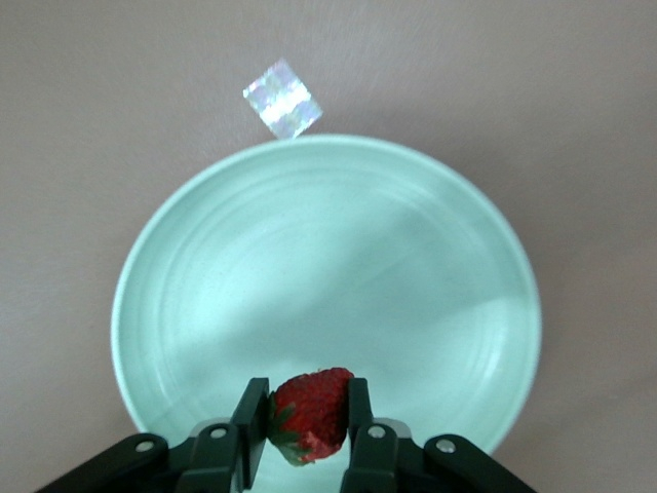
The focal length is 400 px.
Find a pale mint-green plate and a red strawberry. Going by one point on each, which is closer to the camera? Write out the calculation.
Pale mint-green plate: at (329, 258), depth ≈ 19.1 cm
Red strawberry: at (313, 416), depth ≈ 13.8 cm
Comparison: 13.8 < 19.1
Closer: red strawberry
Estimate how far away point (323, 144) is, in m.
0.161
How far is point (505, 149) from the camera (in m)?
0.187
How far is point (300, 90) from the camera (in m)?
0.178
